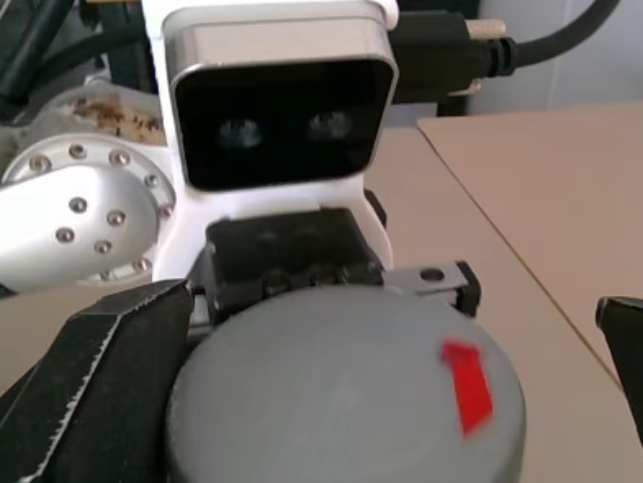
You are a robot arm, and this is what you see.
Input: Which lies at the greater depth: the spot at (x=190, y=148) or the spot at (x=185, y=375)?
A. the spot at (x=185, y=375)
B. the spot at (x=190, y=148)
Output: B
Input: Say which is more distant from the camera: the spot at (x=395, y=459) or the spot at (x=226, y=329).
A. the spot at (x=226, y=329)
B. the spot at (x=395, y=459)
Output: A
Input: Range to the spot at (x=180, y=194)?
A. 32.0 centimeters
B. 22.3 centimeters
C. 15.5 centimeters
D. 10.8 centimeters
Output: C
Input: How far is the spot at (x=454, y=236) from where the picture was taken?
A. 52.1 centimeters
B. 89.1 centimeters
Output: A
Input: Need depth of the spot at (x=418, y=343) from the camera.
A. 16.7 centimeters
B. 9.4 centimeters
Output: B
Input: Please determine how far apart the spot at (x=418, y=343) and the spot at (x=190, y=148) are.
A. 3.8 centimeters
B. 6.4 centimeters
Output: B
